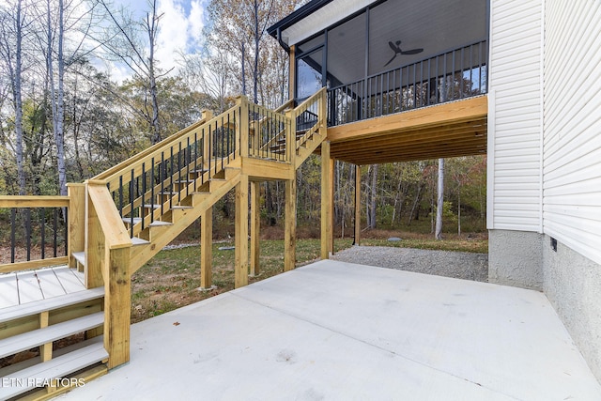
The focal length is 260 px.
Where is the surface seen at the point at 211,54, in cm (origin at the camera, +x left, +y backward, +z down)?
(397, -1150, -651)

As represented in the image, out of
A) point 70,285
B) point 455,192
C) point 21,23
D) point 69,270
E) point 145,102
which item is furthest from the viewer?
point 455,192

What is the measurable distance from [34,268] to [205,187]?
7.27 ft

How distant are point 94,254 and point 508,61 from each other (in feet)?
19.4

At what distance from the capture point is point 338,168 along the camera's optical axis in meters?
14.8

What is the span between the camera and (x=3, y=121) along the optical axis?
9273 mm

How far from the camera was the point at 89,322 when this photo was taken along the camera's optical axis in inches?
80.8

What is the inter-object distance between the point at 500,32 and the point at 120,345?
617cm

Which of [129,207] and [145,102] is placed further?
[145,102]

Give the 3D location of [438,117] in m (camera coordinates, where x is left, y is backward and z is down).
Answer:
(-2.36, -4.41, -1.42)

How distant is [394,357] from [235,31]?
39.3 feet

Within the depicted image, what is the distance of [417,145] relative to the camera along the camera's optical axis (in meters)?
6.23

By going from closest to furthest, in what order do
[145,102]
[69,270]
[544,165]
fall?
[69,270], [544,165], [145,102]

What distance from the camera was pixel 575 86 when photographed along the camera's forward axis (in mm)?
2385

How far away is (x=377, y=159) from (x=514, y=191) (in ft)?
14.7

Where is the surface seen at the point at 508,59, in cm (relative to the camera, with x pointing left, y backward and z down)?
(-316, -391, -214)

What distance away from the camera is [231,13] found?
10.0m

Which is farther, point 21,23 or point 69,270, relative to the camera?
point 21,23

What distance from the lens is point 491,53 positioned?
407cm

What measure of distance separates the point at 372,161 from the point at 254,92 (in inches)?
209

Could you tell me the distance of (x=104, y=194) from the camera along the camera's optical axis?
2266 mm

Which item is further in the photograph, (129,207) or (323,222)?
(323,222)

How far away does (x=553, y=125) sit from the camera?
313cm
